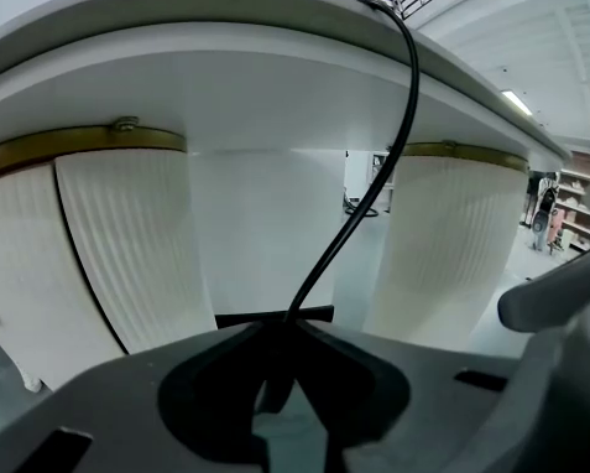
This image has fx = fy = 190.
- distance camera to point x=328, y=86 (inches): 3.9
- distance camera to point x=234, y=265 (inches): 26.2
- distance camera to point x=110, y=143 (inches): 4.4
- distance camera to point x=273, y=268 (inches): 27.8
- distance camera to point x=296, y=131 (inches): 10.9
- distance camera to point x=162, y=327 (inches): 7.8
